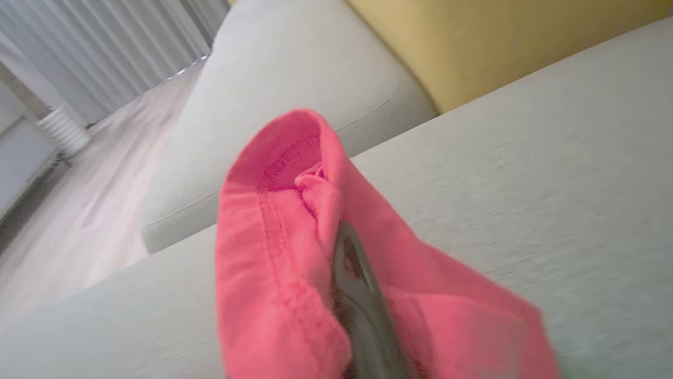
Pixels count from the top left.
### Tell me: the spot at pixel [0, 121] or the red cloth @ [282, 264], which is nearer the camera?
the red cloth @ [282, 264]

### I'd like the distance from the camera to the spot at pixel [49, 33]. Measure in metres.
3.179 metres

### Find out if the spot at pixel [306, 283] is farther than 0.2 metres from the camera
no

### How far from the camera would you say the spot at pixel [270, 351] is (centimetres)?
6.6 centimetres

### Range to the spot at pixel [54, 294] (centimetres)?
134.4 centimetres

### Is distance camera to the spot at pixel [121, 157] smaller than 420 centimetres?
yes

